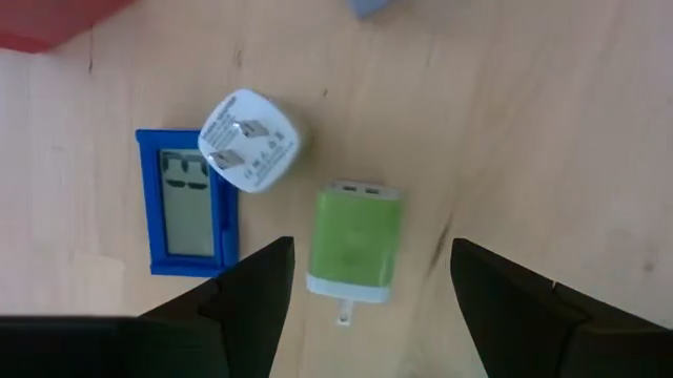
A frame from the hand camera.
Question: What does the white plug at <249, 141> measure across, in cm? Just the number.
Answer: 3.1

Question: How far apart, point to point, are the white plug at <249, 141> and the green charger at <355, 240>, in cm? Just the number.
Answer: 5.1

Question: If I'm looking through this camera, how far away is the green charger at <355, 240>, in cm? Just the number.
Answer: 12.4

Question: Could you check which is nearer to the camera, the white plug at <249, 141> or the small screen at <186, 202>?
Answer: white plug

